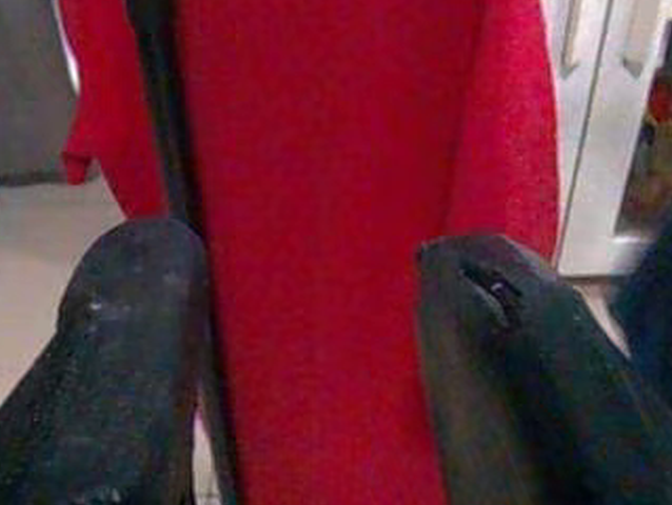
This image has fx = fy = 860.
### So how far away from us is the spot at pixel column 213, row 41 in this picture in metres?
approx. 0.430 meters

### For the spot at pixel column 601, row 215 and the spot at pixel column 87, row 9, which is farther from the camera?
the spot at pixel column 601, row 215

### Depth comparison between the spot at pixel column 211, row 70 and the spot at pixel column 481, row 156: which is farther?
the spot at pixel column 211, row 70

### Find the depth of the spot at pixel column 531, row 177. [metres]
approx. 0.326 meters

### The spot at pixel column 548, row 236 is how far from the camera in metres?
approx. 0.343 meters

